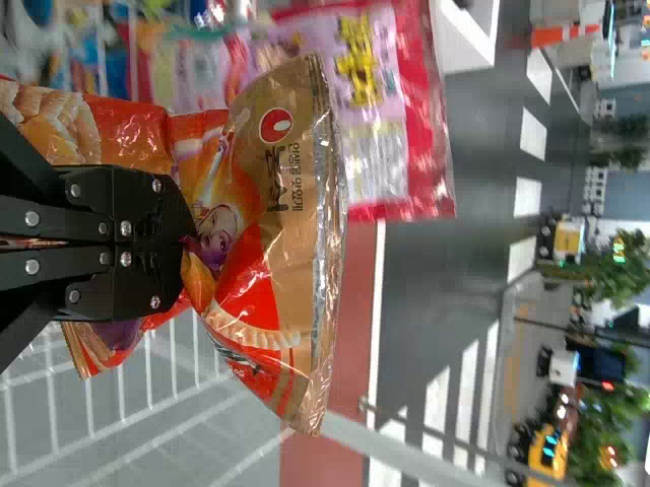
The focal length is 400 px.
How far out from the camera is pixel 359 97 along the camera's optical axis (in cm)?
27.2

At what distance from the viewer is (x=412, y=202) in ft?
0.966

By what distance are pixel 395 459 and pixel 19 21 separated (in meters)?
0.521

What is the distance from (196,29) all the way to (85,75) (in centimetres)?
15.9

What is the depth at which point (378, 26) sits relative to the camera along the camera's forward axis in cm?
27.1

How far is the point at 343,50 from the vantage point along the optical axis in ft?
0.882

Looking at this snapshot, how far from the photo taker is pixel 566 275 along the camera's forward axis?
6.014 metres

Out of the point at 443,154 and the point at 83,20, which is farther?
the point at 83,20

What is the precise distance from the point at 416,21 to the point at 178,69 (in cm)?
17.0

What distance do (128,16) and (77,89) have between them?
8.5 centimetres

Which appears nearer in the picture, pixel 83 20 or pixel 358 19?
pixel 358 19

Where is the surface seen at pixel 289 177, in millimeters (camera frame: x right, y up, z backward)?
(-13, 22, -135)

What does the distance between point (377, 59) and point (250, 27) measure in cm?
9.4

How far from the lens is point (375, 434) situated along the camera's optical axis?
0.327 m

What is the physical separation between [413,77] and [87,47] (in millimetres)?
308

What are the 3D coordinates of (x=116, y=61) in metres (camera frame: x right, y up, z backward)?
(-0.196, 0.166, -0.364)

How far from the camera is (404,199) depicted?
0.293m

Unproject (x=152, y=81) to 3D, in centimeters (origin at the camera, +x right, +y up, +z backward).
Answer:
(-12.8, 11.7, -28.9)

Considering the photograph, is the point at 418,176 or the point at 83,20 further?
the point at 83,20

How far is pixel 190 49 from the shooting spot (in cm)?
28.2

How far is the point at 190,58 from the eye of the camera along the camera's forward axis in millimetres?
280
